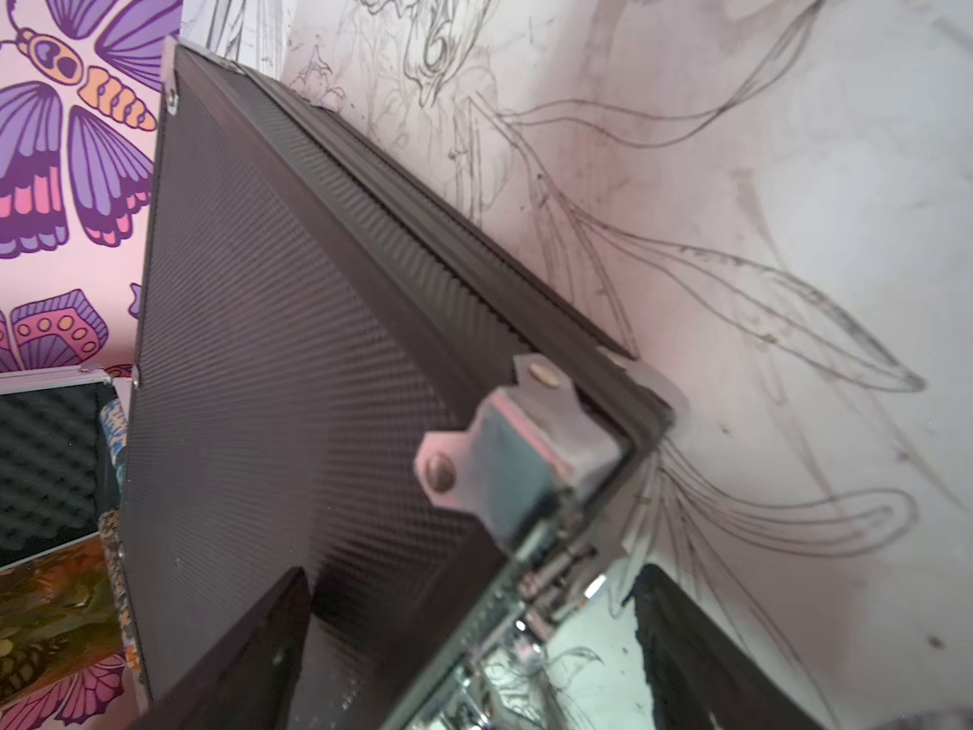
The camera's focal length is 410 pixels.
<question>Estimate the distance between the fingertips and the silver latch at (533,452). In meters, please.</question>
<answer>0.056</answer>
